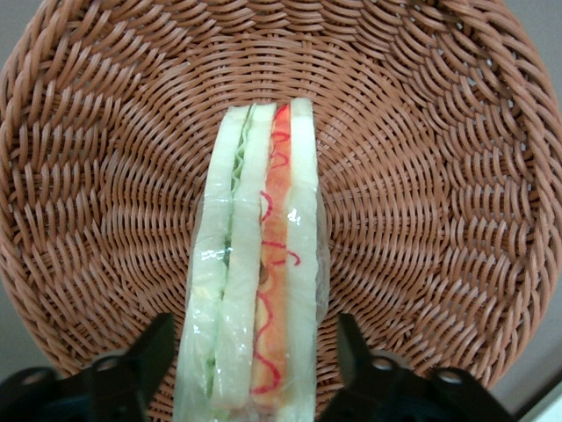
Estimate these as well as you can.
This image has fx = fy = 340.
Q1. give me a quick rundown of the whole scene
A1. A sandwich in clear plastic wrap is lying in a round brown wicker basket, with layers of white bread, some green filling and an orange filling with red sauce squiggles. Two black gripper fingers come in from the bottom, one on each side of it. A plain grey surface shows around the basket's rim.

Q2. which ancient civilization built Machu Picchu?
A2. The Inca

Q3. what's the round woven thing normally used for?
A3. It's a basket, normally used for holding or carrying things like food.

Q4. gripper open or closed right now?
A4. Open

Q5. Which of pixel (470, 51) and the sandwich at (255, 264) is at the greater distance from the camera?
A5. Pixel (470, 51)

